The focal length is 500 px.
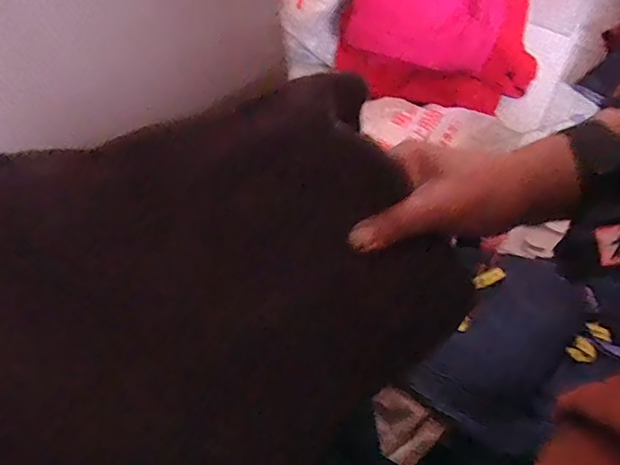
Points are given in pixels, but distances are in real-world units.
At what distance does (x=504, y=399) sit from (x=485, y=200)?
0.430 metres

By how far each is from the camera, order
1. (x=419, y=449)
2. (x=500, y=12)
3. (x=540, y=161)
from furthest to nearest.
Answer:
(x=500, y=12), (x=419, y=449), (x=540, y=161)

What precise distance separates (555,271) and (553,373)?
13.5cm

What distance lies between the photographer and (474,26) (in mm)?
751

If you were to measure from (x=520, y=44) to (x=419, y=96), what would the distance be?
17.8 centimetres

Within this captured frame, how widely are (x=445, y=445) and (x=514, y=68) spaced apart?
59.2 centimetres

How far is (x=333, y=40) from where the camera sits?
82.0 cm

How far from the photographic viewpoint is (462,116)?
0.707 metres

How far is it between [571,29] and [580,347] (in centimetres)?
57.1

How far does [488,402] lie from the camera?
65.1cm

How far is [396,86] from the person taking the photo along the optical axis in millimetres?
848

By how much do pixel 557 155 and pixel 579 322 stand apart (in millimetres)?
459

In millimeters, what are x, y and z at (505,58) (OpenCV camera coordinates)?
(315, -280, 802)

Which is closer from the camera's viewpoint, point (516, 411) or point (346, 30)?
point (516, 411)

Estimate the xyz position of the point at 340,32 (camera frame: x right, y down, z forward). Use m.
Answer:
(0.050, -0.324, 0.810)

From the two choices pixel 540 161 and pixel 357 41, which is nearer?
pixel 540 161

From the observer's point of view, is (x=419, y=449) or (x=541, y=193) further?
(x=419, y=449)

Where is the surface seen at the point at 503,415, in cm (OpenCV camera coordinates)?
(25.0, 23.6, 64.3)

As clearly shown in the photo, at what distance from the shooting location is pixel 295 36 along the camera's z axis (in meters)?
0.825

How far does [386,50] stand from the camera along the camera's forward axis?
2.642 ft

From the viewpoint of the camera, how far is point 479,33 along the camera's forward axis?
2.508 feet

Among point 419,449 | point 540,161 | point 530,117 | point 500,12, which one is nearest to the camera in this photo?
point 540,161

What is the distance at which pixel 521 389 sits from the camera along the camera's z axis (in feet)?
2.147
